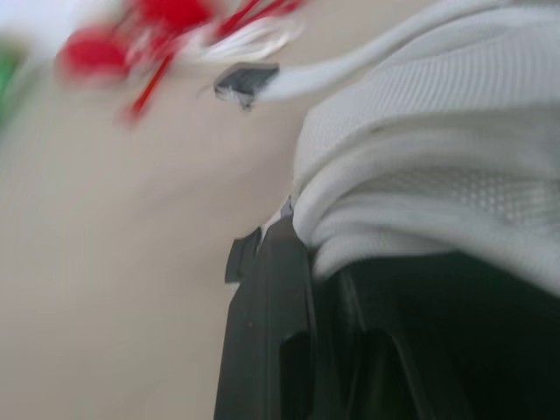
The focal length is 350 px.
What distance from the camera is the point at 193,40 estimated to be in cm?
30.8

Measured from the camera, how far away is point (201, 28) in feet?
1.020

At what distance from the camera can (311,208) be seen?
66 mm

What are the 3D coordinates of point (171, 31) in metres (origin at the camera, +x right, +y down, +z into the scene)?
(-0.102, -0.160, 0.317)

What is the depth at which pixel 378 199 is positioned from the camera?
6.4 cm

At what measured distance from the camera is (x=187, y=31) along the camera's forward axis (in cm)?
31.4

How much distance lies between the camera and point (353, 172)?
2.47 inches

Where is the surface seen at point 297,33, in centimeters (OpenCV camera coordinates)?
(1.3, -14.3, 28.6)

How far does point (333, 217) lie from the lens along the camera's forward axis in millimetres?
66

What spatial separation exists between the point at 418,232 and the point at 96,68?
14.48 inches

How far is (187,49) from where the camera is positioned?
0.309 m

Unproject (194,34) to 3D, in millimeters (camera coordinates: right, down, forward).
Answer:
(-78, -154, 310)

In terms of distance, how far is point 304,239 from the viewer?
0.066 m
